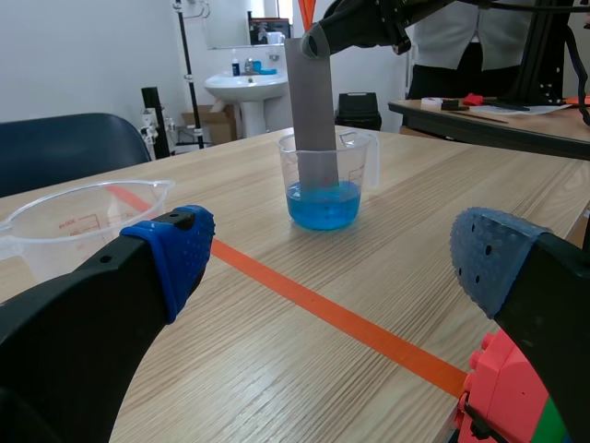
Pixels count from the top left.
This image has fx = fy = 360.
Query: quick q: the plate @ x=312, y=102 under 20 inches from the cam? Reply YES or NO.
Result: YES
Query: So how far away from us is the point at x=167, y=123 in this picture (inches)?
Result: 77.2 inches or so.
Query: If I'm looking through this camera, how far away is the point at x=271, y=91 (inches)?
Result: I'd estimate 98.6 inches.
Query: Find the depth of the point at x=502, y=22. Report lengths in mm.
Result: 1055 millimeters or so.
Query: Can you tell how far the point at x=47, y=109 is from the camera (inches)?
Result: Close to 74.8 inches.
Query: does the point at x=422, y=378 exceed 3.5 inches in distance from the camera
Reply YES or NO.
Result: YES
